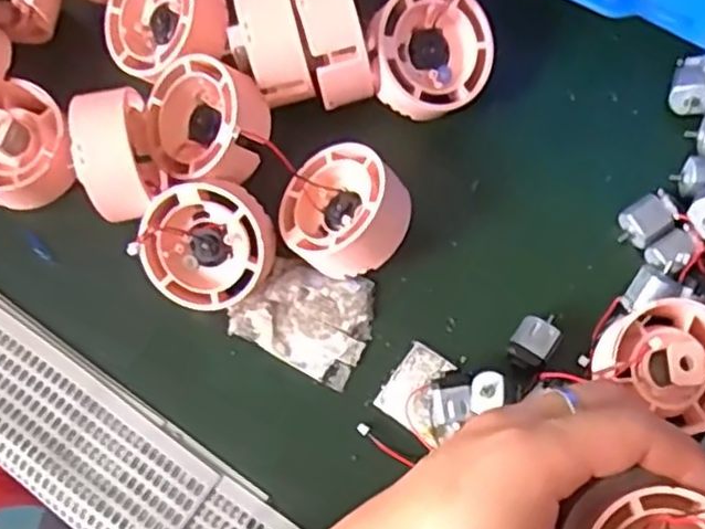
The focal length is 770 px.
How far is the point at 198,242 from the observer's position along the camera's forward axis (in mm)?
353

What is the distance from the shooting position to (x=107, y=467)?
35.3 cm

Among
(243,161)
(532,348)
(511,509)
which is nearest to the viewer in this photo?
(511,509)

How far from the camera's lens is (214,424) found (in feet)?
1.167

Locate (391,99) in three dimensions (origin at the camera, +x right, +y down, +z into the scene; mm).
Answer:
(20, -73, 368)

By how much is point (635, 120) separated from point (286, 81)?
165mm

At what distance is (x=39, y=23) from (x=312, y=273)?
178mm

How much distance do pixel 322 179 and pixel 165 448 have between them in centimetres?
14.3

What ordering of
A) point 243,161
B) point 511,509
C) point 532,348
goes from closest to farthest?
point 511,509 → point 532,348 → point 243,161

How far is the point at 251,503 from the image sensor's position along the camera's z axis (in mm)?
337

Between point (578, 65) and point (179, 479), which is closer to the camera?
point (179, 479)

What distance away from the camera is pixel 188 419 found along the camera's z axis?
0.357 m

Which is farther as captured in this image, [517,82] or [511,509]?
[517,82]

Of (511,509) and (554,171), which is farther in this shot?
(554,171)

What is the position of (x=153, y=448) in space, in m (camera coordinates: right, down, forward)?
(-0.091, 0.086, 0.350)

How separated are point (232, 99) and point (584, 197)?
0.166 m

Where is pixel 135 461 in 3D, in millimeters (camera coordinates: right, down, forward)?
(-100, 92, 351)

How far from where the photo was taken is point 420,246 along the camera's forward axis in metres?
0.367

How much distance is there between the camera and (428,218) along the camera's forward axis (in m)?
0.371

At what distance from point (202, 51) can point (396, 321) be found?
151mm

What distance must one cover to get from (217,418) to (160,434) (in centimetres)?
2.6

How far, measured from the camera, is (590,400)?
0.258 meters

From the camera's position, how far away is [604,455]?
22.9cm
